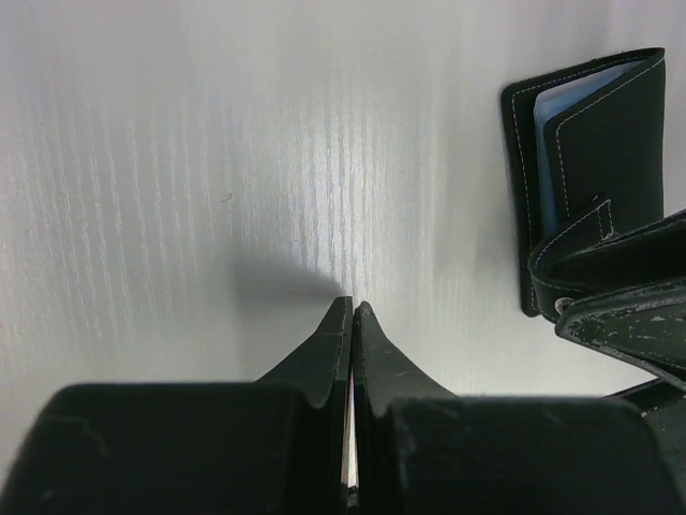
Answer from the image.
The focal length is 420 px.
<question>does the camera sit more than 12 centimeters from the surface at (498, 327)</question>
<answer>Yes</answer>
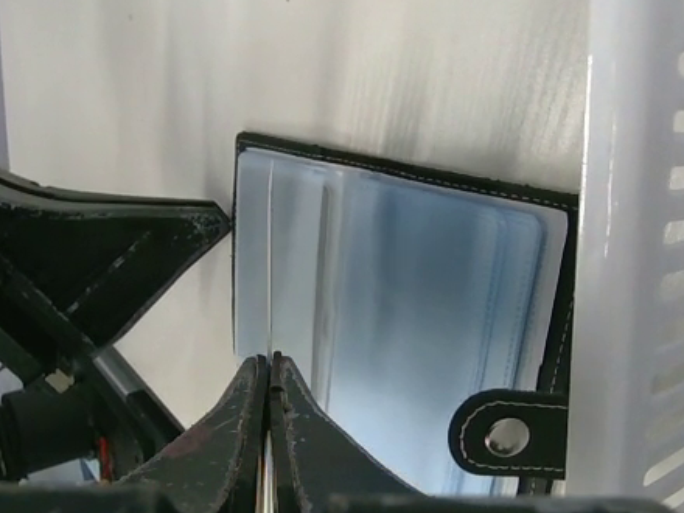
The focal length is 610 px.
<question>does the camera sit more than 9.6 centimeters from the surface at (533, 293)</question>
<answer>Yes</answer>
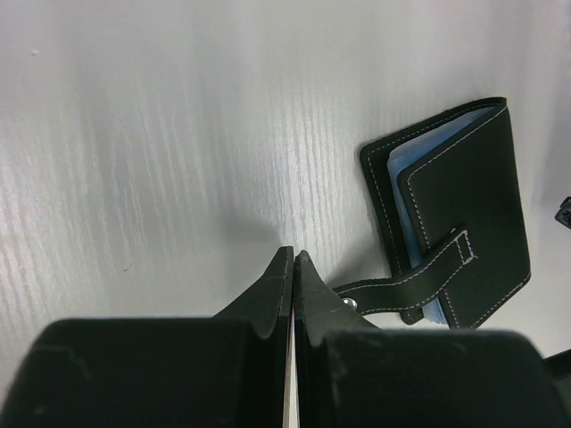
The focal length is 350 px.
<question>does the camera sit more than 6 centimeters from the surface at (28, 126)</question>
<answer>Yes</answer>
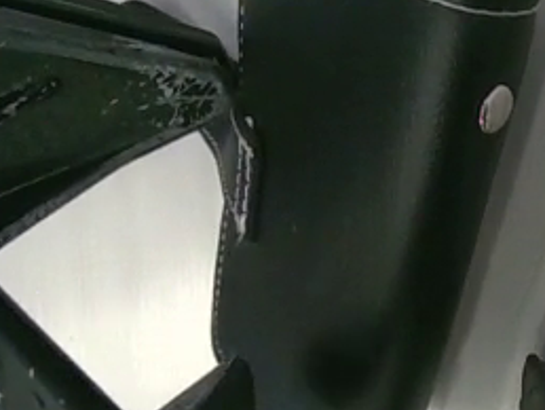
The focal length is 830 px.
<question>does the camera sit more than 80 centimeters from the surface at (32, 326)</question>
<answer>No</answer>
